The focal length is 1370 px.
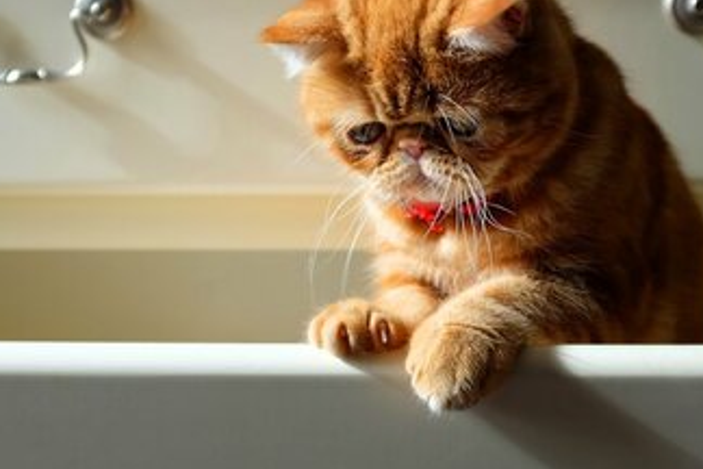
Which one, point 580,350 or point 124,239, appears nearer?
point 580,350

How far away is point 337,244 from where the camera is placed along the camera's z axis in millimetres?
1174

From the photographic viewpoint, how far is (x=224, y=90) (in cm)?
99

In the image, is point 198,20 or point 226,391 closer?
point 226,391

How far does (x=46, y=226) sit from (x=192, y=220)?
0.37ft

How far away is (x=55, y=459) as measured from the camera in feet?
2.16

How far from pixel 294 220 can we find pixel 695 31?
13.7 inches

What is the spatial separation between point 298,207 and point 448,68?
274 mm

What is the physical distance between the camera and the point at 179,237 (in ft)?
3.63

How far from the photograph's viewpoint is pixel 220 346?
664 mm

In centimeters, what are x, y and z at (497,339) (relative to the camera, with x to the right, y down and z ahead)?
(8, 6, 73)

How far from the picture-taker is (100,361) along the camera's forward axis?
648 millimetres

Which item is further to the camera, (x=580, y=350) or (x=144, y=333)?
(x=144, y=333)

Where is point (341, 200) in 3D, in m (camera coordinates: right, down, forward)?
(-0.01, -0.03, 1.05)

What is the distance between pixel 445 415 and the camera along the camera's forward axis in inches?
25.4

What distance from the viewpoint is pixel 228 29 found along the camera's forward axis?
98 centimetres

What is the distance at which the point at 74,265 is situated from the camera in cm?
135

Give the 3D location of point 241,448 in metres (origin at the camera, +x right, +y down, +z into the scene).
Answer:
(-0.05, 0.10, 0.65)

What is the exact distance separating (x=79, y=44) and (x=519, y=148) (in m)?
0.32

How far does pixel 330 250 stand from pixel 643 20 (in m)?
0.42

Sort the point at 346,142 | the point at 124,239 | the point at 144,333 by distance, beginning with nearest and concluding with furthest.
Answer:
1. the point at 346,142
2. the point at 124,239
3. the point at 144,333

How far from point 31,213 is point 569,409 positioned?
59 centimetres

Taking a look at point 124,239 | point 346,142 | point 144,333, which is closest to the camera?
point 346,142
